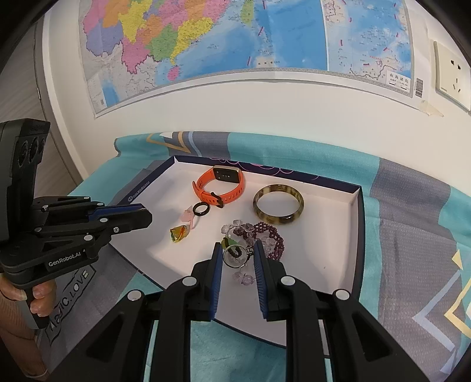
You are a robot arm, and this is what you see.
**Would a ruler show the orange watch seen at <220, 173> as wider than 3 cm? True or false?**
True

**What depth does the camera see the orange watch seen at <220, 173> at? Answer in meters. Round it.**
Around 0.26 m.

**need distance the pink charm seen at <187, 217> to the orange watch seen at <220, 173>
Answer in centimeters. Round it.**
They're about 8 cm apart.

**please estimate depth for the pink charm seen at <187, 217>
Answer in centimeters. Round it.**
It's roughly 22 cm from the lens.

